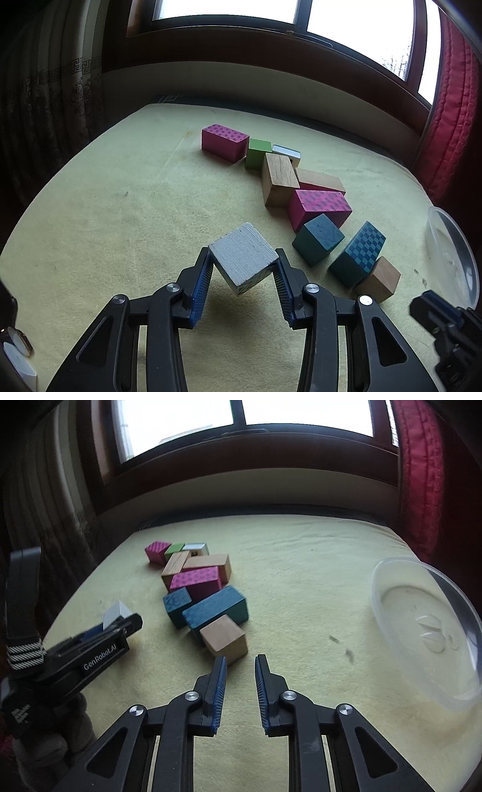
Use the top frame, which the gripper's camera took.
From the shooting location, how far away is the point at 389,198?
24.4 cm

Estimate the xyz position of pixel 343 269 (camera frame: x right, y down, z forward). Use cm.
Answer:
(8.6, 5.4, 13.1)

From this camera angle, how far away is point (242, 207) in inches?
7.18

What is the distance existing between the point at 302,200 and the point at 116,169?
8.77 inches

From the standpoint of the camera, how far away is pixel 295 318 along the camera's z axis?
6.5 centimetres

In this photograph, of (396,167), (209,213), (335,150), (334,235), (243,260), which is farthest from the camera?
(396,167)

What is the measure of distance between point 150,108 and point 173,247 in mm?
374

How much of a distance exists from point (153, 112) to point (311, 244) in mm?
406

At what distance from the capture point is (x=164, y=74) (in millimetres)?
406

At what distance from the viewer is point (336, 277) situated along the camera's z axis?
0.453 ft

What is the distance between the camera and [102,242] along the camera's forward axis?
12.6 cm

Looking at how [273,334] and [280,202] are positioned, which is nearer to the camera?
[273,334]

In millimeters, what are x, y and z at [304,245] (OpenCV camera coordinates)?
(52, 35, 145)

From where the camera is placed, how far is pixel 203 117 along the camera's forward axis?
33.5 cm

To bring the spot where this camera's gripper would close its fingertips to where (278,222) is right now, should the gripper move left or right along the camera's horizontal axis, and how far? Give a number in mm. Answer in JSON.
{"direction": "right", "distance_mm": 36}

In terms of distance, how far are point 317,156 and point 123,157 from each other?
0.305 m

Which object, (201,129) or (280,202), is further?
(201,129)

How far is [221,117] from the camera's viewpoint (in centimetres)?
34.6

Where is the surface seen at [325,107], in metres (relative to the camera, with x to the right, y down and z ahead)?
(0.238, -0.275, 0.432)

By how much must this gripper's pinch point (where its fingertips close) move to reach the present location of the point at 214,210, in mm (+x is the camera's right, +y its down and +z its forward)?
(-24, -29, 43)

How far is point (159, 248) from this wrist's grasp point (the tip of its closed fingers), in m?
0.066

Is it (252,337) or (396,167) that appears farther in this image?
(396,167)

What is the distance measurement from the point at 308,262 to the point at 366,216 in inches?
4.93

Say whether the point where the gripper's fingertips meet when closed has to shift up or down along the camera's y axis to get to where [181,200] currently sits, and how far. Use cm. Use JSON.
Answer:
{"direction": "up", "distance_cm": 3.8}

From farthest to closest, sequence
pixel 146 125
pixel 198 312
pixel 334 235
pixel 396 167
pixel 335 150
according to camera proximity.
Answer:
1. pixel 396 167
2. pixel 335 150
3. pixel 146 125
4. pixel 334 235
5. pixel 198 312

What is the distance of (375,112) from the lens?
15.89 inches

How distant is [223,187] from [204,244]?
0.245 feet
